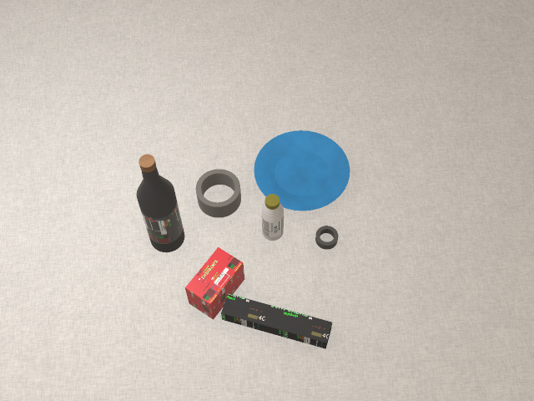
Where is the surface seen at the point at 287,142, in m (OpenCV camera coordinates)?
(0.048, -0.136, 1.771)

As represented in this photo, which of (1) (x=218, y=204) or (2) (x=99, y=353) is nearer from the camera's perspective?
(2) (x=99, y=353)

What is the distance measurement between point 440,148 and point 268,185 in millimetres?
420

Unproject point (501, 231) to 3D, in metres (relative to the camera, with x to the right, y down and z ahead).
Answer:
(0.516, 0.069, 1.654)

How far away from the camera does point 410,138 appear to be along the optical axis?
178.6 centimetres

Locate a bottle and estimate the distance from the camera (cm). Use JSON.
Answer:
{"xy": [159, 208], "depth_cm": 148.0}

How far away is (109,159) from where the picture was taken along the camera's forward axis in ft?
5.796

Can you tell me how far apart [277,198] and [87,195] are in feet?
1.518

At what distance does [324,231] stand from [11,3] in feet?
3.548

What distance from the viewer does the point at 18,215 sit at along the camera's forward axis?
1.692 metres

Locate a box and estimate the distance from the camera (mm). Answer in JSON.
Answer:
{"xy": [215, 282], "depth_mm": 1513}

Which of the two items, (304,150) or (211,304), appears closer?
(211,304)

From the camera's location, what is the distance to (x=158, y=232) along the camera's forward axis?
1.562m

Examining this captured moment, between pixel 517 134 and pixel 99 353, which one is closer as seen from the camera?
pixel 99 353

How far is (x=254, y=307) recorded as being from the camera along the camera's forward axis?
5.025 feet

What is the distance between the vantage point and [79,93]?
1869 mm

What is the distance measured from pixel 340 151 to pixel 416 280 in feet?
1.160

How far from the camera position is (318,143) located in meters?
1.768

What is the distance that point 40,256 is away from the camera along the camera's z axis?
5.380ft
